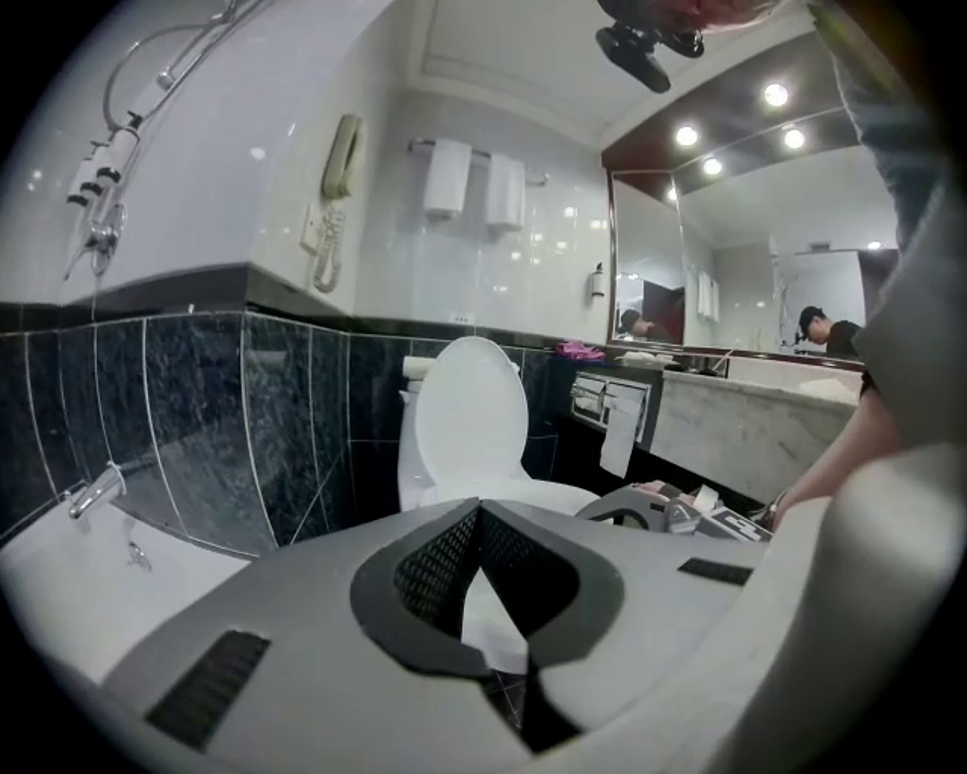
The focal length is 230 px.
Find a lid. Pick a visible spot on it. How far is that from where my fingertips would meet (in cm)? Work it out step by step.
Where the fingertips would meet: pixel (497, 489), depth ≈ 11.0 cm
Lid: pixel (472, 410), depth ≈ 69.5 cm
Forward = object depth - fingertip depth = 69.5 - 11.0 = 58.5 cm
Right of the fingertips ≈ -3.8 cm
Down from the fingertips ≈ 2.5 cm
Straight-line distance = √(forward² + right² + down²) = √(58.5² + (-3.8)² + 2.5²) = 58.7 cm
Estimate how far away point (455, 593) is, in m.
0.08
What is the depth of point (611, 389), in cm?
67.1
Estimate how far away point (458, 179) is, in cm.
67.2
